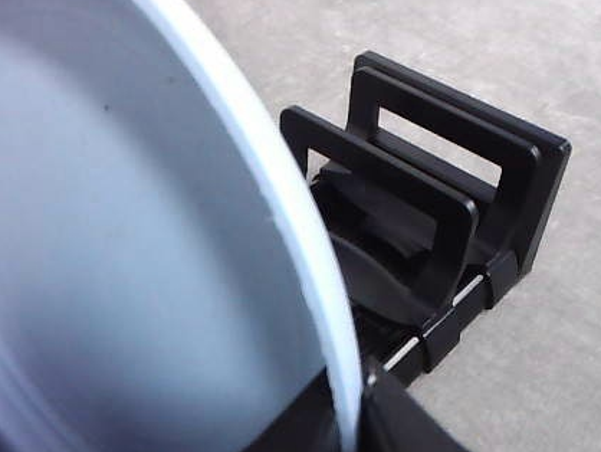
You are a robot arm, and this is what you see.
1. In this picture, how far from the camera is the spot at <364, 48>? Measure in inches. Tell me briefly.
Measured from the camera, the spot at <364, 48> is 19.6 inches away.
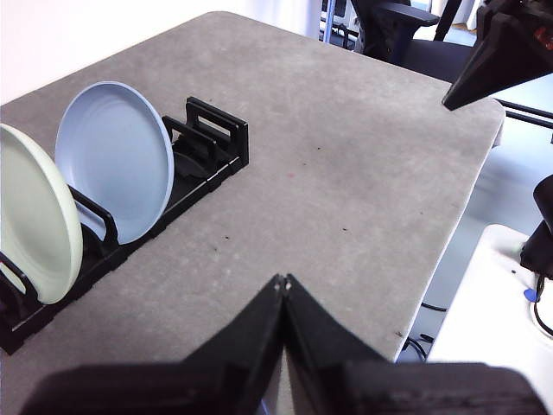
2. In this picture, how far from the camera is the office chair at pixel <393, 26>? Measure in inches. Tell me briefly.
Measured from the camera, the office chair at pixel <393, 26> is 53.0 inches away.
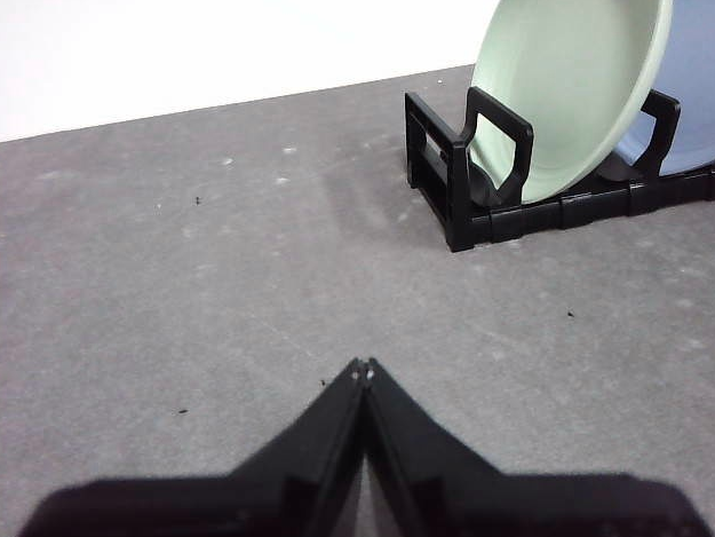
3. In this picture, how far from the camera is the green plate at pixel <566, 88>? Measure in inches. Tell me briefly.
Measured from the camera, the green plate at pixel <566, 88> is 14.4 inches away.
